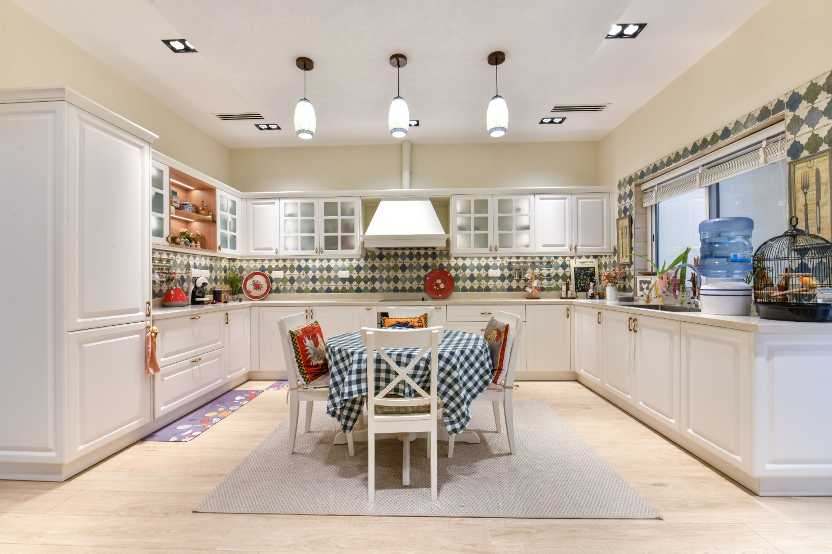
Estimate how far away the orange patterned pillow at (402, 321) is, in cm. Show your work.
Edges: (381, 325), (428, 320)
Physical span: about 35.6 cm
Apparent span = sqrt((428 - 381)^2 + (325 - 320)^2) = 47 px
Focal length: about 390 px
Depth = focal length * physical span / apparent span = 390 * 35.6 / 47 = 295.4 cm
